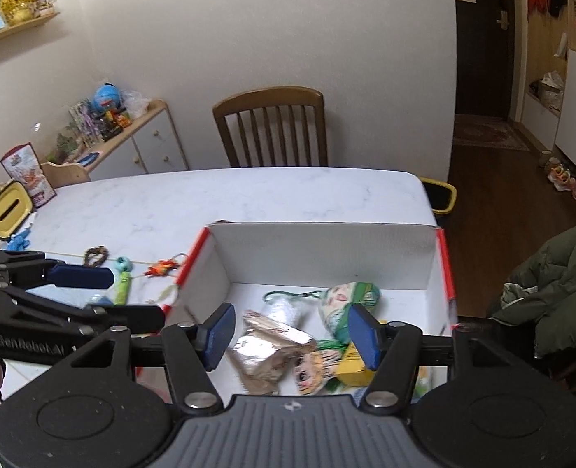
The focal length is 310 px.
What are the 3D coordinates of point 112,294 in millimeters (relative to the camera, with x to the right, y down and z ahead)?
(-301, 104, 461)

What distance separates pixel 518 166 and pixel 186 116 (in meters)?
2.260

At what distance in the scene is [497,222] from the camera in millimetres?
1449

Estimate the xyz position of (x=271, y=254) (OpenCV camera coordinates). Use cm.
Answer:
(-2.1, 2.6, 38.6)

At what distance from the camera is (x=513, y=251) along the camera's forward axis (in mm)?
1279

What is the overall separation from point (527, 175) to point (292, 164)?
1.754 m

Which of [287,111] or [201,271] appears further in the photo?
[287,111]

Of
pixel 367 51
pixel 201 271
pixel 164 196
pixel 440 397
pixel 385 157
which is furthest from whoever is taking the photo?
pixel 385 157

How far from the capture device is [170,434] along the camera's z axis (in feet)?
0.146

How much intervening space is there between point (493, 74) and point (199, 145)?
8.584ft

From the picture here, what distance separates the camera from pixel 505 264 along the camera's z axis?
1235mm

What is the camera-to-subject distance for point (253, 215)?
55.8 centimetres

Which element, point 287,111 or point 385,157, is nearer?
point 287,111

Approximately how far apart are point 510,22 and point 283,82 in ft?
7.881

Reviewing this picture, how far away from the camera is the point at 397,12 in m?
0.875

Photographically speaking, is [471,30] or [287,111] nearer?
[287,111]

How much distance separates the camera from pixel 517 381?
0.051 m

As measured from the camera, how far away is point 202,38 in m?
1.066

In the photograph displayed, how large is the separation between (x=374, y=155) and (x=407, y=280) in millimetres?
1066

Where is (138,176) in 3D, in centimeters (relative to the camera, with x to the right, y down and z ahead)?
(-42.0, -16.1, 78.7)

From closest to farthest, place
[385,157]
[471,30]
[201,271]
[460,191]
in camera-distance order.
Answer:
[201,271]
[385,157]
[460,191]
[471,30]

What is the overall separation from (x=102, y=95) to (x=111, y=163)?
489 millimetres

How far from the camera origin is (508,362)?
61 millimetres
